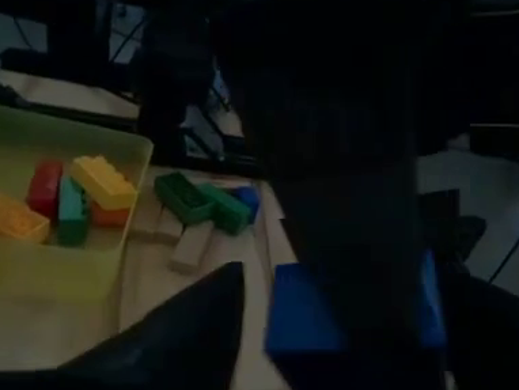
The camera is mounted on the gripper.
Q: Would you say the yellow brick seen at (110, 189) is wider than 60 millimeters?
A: No.
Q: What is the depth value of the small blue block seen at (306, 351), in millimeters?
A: 84 millimeters.
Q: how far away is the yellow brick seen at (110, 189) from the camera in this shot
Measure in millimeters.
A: 415 millimeters.
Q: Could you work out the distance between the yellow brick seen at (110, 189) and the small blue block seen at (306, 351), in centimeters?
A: 37.9 centimeters.
